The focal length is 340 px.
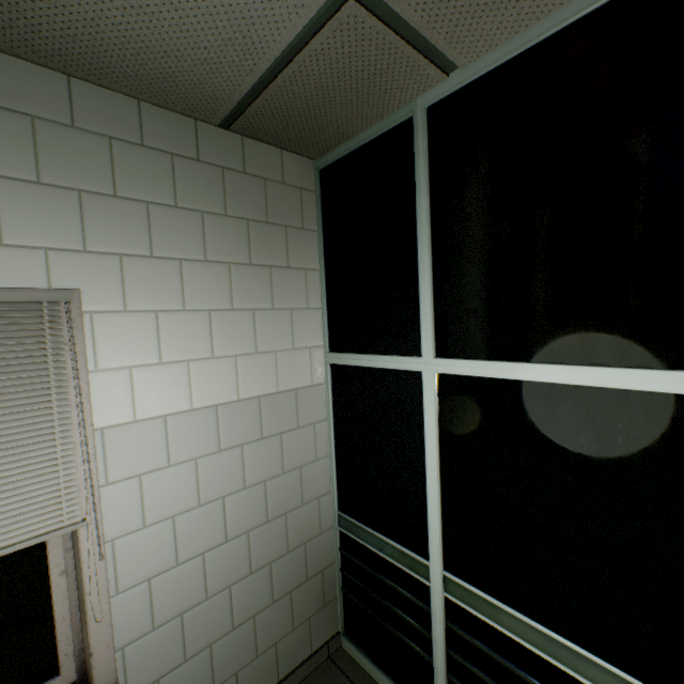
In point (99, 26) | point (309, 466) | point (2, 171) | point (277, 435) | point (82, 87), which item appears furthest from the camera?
point (309, 466)

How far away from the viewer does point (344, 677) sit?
85.7 inches

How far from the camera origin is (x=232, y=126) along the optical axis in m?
1.77

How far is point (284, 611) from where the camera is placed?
2.10m

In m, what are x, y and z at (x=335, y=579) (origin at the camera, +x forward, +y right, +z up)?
(2.37, -0.05, -1.65)

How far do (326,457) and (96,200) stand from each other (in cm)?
188

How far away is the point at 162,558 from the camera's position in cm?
164

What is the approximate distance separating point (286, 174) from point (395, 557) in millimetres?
2349

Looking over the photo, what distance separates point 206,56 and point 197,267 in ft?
2.82

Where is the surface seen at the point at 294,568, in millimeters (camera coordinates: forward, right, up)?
(2143, -298, -1416)

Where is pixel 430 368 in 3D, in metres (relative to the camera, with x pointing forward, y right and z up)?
(1.68, 0.43, -0.13)

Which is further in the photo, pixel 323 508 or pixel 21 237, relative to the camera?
pixel 323 508

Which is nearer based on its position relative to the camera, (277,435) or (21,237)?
(21,237)

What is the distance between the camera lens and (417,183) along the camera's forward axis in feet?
5.41

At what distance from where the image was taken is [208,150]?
1.76 meters

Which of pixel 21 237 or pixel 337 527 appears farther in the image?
pixel 337 527

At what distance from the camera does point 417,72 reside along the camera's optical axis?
1.44 metres

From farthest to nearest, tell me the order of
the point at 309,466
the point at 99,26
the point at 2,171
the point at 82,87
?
the point at 309,466
the point at 82,87
the point at 2,171
the point at 99,26

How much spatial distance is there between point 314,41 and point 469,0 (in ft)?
1.77

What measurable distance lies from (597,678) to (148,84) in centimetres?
292

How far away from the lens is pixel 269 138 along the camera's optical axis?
1898mm

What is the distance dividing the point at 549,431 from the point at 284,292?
4.99 feet

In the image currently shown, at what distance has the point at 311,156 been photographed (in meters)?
2.13
